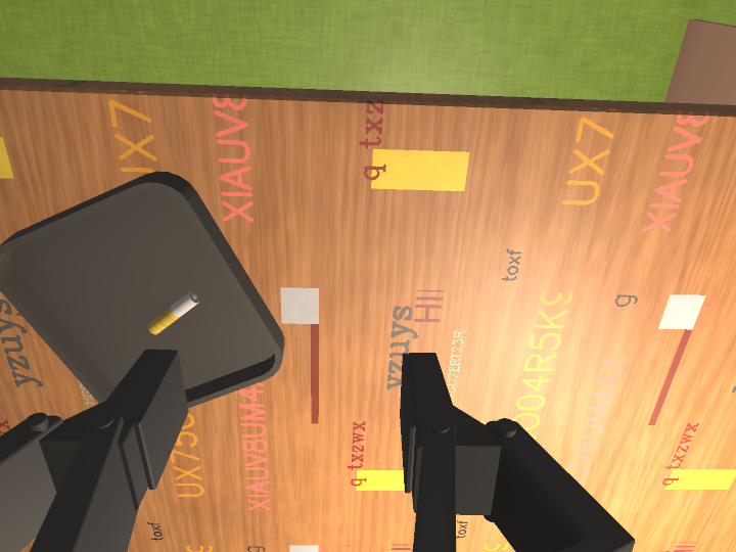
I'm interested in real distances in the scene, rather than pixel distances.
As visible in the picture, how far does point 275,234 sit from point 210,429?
0.647 ft

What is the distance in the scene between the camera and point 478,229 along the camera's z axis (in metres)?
0.404

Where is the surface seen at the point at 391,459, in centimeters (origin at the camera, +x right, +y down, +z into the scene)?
(2.1, 16.7, 51.4)

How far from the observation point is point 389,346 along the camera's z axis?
45.2cm

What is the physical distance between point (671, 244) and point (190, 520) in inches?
19.19

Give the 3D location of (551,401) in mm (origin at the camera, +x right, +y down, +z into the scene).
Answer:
(158, 108, 487)

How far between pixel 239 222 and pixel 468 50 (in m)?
0.774

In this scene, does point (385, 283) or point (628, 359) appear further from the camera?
point (628, 359)

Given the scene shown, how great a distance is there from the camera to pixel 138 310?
1.385ft

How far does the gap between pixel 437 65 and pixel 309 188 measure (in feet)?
2.429

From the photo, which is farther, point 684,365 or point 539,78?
point 539,78

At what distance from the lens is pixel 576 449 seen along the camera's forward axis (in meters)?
0.517

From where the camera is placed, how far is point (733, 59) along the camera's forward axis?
2.927 ft

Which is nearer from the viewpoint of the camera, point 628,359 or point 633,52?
point 628,359

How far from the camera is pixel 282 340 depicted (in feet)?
1.430

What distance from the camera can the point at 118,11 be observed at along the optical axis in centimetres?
96.5

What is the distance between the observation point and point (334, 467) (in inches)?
20.32

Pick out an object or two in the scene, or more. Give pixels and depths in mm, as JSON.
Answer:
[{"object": "tray", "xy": [134, 281], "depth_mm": 410}, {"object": "battery", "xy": [173, 313], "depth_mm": 413}]
